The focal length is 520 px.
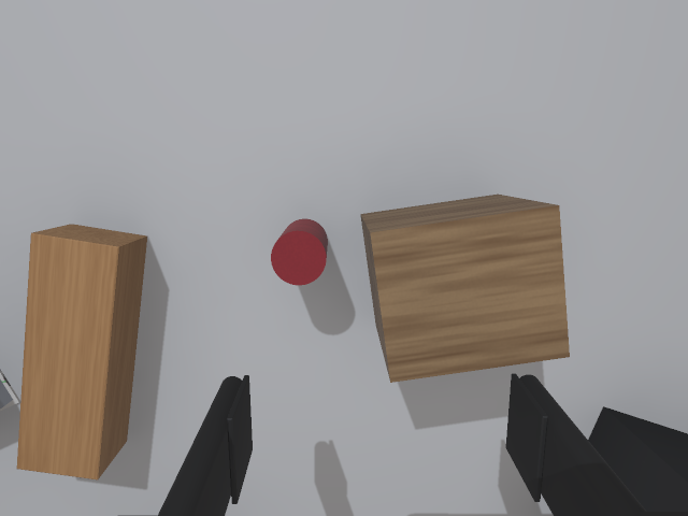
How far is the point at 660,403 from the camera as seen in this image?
8.35 inches

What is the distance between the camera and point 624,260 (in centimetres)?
20.1

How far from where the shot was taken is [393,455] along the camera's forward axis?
0.21 meters

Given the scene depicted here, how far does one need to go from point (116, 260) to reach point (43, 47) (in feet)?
0.27

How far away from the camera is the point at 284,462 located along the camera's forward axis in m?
0.21

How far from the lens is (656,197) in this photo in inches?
7.76

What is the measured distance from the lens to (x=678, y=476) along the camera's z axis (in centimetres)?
16.4

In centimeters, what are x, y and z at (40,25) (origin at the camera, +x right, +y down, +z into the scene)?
(-10.7, -8.2, 18.2)

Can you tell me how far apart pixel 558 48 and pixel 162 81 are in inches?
5.63

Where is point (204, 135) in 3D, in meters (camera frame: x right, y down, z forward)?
(-0.051, -0.045, 0.190)

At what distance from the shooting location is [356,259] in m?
0.20

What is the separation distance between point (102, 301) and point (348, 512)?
132 mm

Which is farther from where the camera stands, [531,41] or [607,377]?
[607,377]

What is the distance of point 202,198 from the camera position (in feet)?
0.64

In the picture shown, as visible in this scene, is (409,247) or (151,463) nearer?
(409,247)

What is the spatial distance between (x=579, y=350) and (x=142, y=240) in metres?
0.17

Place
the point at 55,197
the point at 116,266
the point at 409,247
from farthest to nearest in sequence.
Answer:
the point at 55,197 → the point at 116,266 → the point at 409,247
